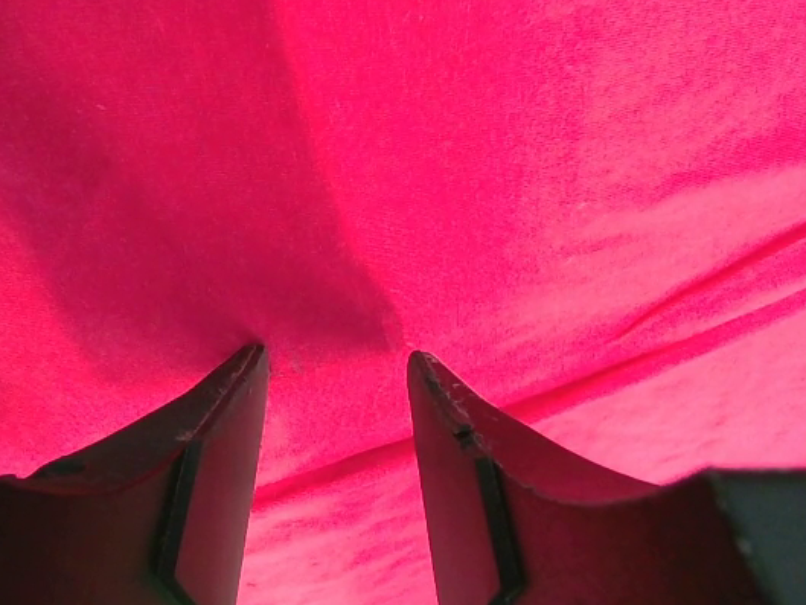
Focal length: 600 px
gripper advance to level with the cloth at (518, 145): 1 inch.
